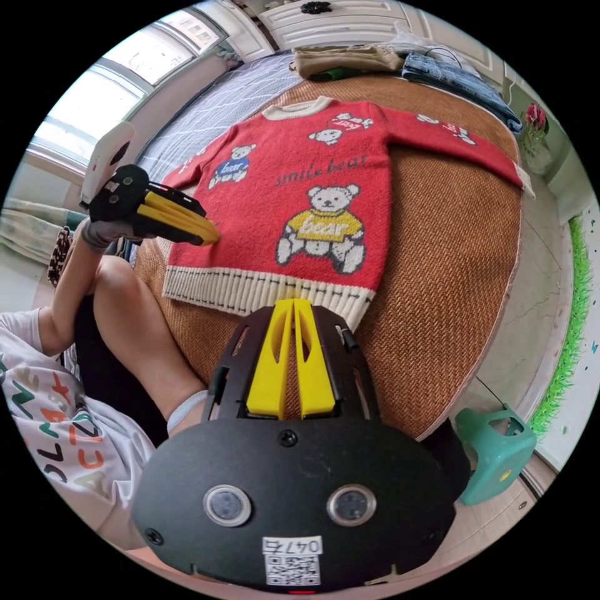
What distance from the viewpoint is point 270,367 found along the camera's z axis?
0.073 metres

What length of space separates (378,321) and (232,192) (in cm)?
27.4

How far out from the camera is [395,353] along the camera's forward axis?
13.9 cm

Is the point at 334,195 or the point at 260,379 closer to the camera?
the point at 260,379

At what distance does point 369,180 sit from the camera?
16.0 cm

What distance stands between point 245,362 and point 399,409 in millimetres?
144

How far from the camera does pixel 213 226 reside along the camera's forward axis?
0.655 ft

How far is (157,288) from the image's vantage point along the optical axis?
27.1 centimetres

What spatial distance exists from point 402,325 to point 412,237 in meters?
0.088

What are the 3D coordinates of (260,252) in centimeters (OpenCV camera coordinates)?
(-4.8, -6.1, 19.2)

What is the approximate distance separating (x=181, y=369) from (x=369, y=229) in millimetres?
294

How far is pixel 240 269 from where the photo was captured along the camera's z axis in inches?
7.71

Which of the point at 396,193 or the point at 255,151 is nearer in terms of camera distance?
the point at 396,193

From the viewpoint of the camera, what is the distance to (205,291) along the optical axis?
21.0 cm

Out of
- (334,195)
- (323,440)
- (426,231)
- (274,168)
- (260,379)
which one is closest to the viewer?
(323,440)

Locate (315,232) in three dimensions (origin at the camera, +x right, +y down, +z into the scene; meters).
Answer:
(0.013, -0.075, 0.171)

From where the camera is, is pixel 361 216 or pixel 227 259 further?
pixel 227 259

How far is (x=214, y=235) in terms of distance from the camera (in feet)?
0.663

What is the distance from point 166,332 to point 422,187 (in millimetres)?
420

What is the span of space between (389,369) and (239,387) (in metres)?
0.128

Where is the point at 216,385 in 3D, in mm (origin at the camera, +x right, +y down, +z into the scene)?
(-37, 34, 66)

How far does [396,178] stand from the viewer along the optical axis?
0.158 meters

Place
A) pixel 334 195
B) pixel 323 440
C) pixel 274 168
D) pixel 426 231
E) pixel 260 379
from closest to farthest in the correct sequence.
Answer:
pixel 323 440 < pixel 260 379 < pixel 426 231 < pixel 334 195 < pixel 274 168
